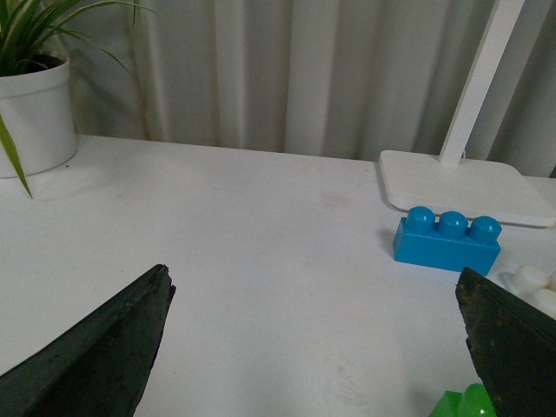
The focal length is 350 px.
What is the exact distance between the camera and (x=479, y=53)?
0.473 metres

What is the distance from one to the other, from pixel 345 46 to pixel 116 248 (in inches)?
18.36

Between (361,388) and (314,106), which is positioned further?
(314,106)

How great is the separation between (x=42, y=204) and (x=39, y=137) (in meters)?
0.108

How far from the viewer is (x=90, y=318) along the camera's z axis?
0.244ft

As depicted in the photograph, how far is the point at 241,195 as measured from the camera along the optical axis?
49.8 cm

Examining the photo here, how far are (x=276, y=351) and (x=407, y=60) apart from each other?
50.7 centimetres

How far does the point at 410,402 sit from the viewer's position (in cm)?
25.4

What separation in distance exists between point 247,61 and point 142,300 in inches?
22.50

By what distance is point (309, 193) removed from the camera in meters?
0.512

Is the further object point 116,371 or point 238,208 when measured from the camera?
point 238,208

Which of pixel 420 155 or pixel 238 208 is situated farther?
pixel 420 155

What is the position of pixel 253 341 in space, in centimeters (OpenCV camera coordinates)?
(-2.1, 10.9, 29.3)

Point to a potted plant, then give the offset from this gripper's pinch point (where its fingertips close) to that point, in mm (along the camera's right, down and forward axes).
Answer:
(35,116), offset (-343, -151, 369)

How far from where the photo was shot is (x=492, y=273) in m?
0.379

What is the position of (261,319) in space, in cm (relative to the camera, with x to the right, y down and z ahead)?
(-1.4, 9.6, 31.4)

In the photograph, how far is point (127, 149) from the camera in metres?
0.610

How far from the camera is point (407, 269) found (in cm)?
37.8
